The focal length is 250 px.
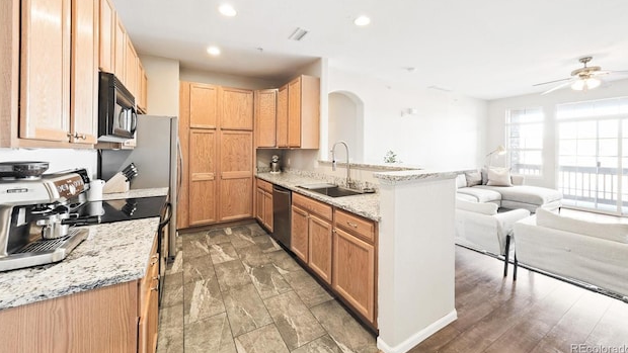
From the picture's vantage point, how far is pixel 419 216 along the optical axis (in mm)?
1789

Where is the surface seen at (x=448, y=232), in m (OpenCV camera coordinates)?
(1.04, 0.43, 1.99)

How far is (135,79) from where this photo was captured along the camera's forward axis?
2.73 meters

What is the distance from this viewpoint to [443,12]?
2631 mm

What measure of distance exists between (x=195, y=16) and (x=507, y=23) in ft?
11.3

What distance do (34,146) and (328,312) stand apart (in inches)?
81.9

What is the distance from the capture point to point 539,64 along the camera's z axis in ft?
14.1

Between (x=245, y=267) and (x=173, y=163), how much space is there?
1474 millimetres

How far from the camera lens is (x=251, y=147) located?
4417 millimetres

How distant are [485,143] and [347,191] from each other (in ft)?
21.7

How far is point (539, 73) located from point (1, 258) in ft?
22.9

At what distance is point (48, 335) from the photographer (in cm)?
86

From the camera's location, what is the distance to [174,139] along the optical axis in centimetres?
297

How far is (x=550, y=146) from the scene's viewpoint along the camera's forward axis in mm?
6396

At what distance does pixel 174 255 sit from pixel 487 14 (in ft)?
14.5

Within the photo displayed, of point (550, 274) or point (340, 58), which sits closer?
point (550, 274)

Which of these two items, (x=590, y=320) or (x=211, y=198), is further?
(x=211, y=198)

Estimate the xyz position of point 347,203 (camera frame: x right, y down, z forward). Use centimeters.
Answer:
(28, 22, 209)

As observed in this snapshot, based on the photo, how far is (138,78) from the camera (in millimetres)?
2925

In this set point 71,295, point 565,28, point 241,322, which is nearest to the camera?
point 71,295

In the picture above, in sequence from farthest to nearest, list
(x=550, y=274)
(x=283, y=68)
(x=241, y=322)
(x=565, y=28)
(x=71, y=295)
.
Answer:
(x=283, y=68), (x=565, y=28), (x=550, y=274), (x=241, y=322), (x=71, y=295)

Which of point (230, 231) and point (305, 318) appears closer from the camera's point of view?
point (305, 318)

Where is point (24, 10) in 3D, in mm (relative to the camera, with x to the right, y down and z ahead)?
(-1017, -583, 880)
